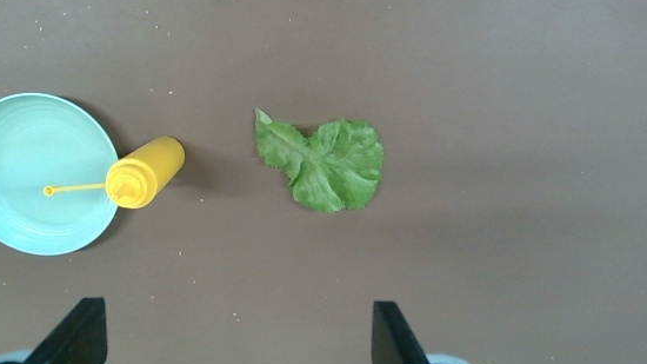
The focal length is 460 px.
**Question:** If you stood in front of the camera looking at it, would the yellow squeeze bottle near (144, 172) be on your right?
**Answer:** yes

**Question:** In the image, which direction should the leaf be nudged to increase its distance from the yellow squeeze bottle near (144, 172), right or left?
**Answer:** right

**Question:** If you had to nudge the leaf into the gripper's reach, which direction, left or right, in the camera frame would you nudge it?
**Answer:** left

